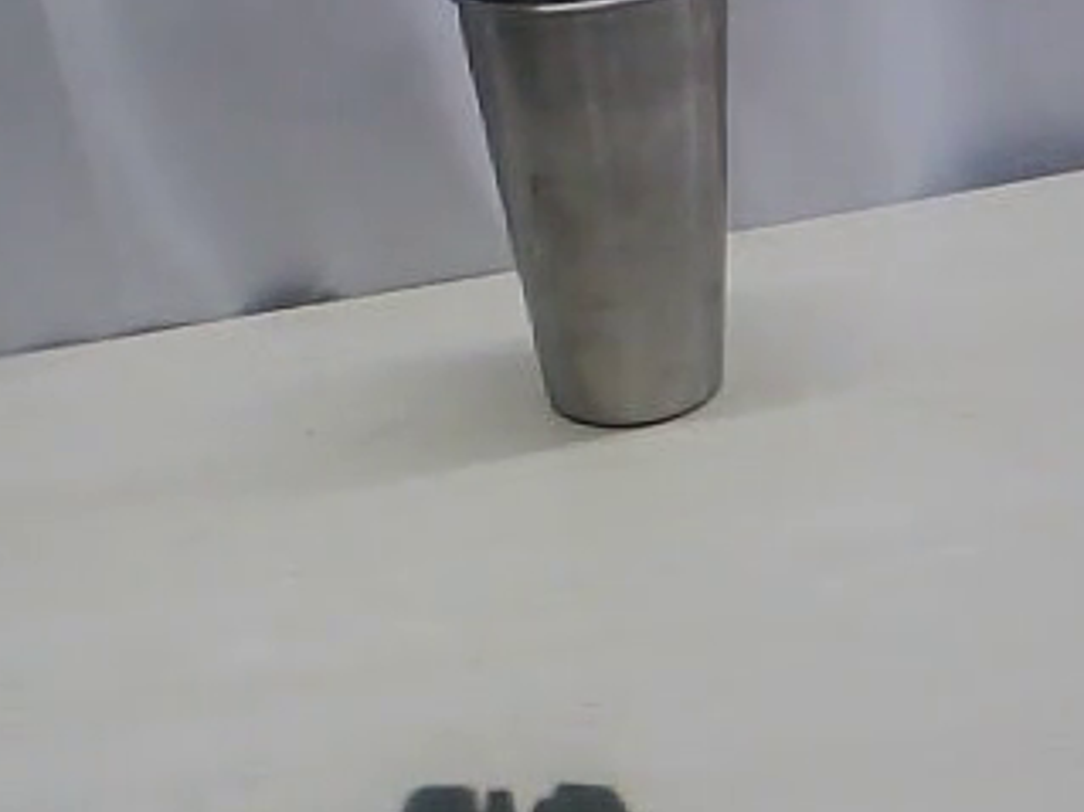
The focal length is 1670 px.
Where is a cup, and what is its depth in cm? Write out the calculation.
Position in the image: (613, 171)
Endpoints: (494, 174), (725, 174)
Size in the image = 725 - 494 = 231 px
True size: about 7.3 cm
Distance from the camera = focal length * true size / size in the image = 1670 * 7.3 / 231 = 52.8 cm
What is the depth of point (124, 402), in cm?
62.3
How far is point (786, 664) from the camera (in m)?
0.434
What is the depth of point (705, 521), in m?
0.496
